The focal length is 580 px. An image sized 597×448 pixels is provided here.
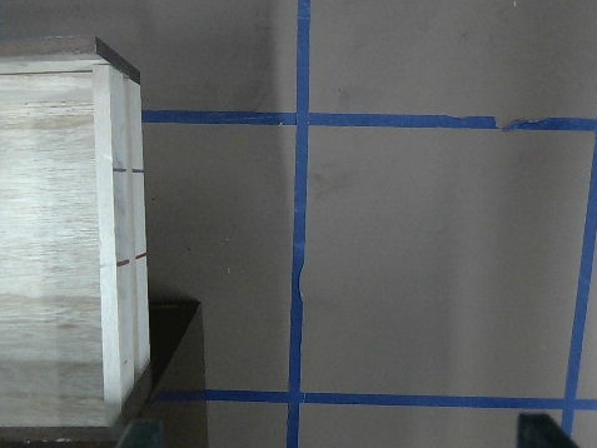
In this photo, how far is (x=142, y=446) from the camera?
13.1 centimetres

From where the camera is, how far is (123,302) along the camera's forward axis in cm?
32.5

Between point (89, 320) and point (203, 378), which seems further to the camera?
point (203, 378)

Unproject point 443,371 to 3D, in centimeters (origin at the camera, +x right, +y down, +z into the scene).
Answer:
(12.4, 12.6, 50.0)

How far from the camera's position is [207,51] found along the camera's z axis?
0.45 metres

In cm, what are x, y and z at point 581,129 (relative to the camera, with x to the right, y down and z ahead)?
(22.4, -7.5, 46.2)

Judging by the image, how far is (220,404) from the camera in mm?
507

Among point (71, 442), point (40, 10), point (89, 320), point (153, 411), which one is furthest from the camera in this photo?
point (40, 10)

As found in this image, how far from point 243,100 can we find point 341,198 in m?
0.11

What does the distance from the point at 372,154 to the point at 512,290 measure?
164 millimetres

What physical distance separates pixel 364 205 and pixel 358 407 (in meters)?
0.18

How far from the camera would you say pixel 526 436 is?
0.460ft

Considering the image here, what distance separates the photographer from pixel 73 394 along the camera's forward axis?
367 millimetres

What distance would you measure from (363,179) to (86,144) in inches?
8.49

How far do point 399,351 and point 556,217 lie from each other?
17.0cm

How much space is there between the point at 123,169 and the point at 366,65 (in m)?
0.22

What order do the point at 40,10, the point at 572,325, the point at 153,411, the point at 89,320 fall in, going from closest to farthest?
the point at 153,411
the point at 89,320
the point at 40,10
the point at 572,325

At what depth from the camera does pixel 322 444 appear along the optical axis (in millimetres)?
514

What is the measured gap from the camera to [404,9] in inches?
17.58

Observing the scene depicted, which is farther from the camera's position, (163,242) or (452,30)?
(163,242)

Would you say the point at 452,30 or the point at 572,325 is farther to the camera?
the point at 572,325

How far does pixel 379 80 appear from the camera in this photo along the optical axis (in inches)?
17.97

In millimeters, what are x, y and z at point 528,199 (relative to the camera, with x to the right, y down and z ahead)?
(187, -20, 473)
